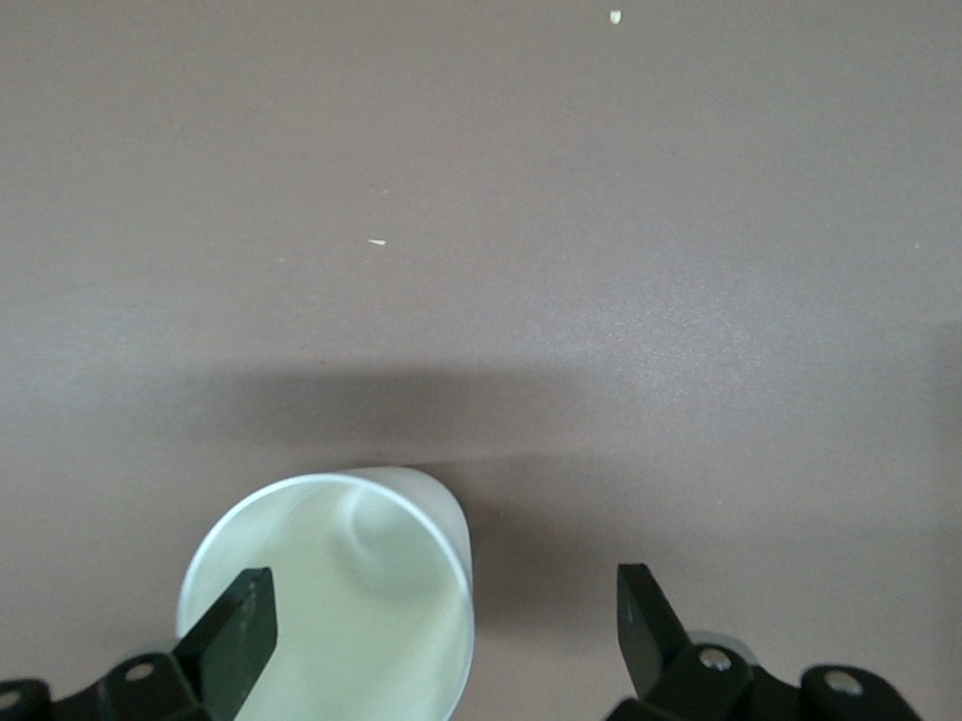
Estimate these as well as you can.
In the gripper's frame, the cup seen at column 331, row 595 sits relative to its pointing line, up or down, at 2.8 centimeters down.
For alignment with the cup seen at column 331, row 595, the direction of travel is left.
